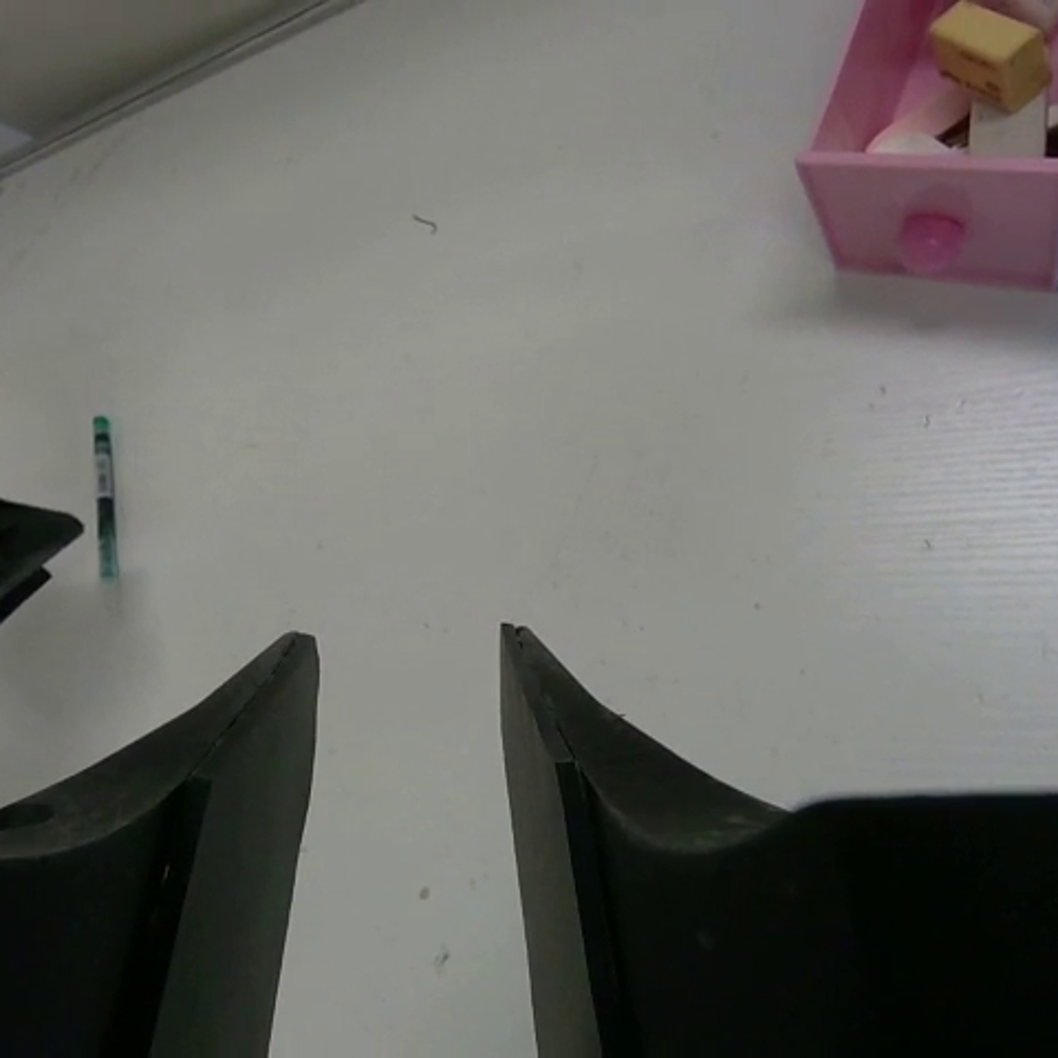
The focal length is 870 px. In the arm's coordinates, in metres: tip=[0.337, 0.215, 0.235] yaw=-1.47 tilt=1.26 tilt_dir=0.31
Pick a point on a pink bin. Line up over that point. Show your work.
Pink bin: pixel (876, 210)
Going straight down, the gripper lands at: (741, 739)
Error right in the image ≈ 0.078 m
Error up in the image ≈ 0.158 m
Image right, in the arm's axes = (cos(yaw), sin(yaw)) = (cos(-1.47), sin(-1.47)) = (0.101, -0.995)
Image up, in the arm's axes = (-sin(yaw), cos(yaw)) = (0.995, 0.101)
Move = error right × image right + error up × image up = 0.078 × (0.101, -0.995) + 0.158 × (0.995, 0.101) = (0.165, -0.062) m
Goal = tip + move = (0.337, 0.215) + (0.165, -0.062) = (0.502, 0.153) m
Length of the move = √(0.165² + (-0.062)²) = 0.176 m
Lined up before moving (within 0.02 m)? 0.176 ≥ 0.02, so no
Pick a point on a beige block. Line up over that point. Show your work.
Beige block: pixel (990, 49)
Going straight down, the gripper lands at: (741, 739)
Error right in the image ≈ 0.116 m
Error up in the image ≈ 0.186 m
Image right, in the arm's axes = (cos(yaw), sin(yaw)) = (cos(-1.47), sin(-1.47)) = (0.101, -0.995)
Image up, in the arm's axes = (-sin(yaw), cos(yaw)) = (0.995, 0.101)
Move = error right × image right + error up × image up = 0.116 × (0.101, -0.995) + 0.186 × (0.995, 0.101) = (0.197, -0.097) m
Goal = tip + move = (0.337, 0.215) + (0.197, -0.097) = (0.534, 0.118) m
Length of the move = √(0.197² + (-0.097)²) = 0.220 m
Lined up before moving (within 0.02 m)? 0.220 ≥ 0.02, so no
